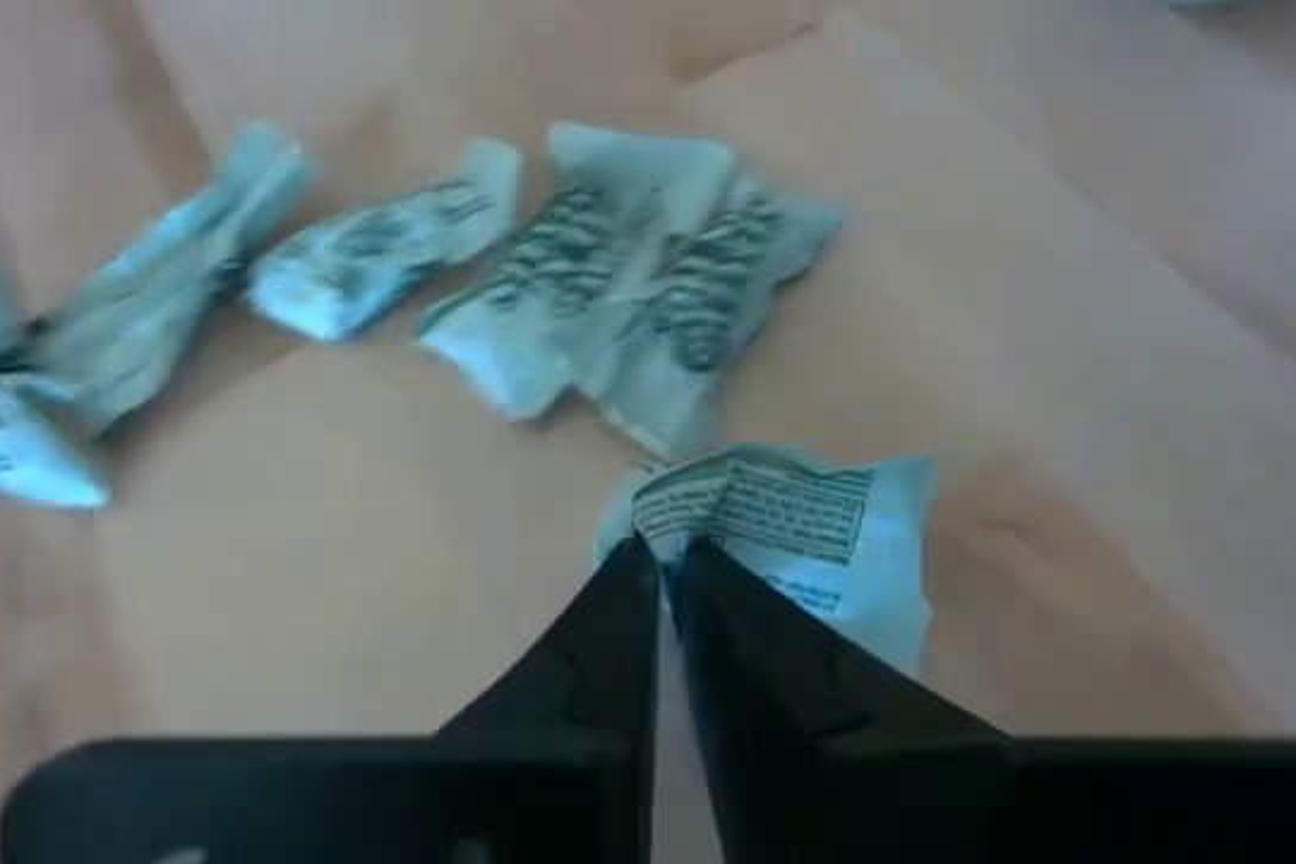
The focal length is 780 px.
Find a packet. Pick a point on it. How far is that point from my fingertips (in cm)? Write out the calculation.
Where the fingertips would meet: pixel (672, 576), depth ≈ 11.0 cm
Packet: pixel (344, 267), depth ≈ 13.1 cm
Ahead = object depth − fingertip depth = 13.1 − 11.0 = 2.1 cm
Right of the fingertips ≈ -5.3 cm
Down from the fingertips ≈ -4.8 cm
Distance = √(ahead² + right² + down²) = √(2.1² + (-5.3)² + (-4.8)²) = 7.5 cm
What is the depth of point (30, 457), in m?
0.12
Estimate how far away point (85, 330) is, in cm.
13.7
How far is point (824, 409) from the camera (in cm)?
12.3
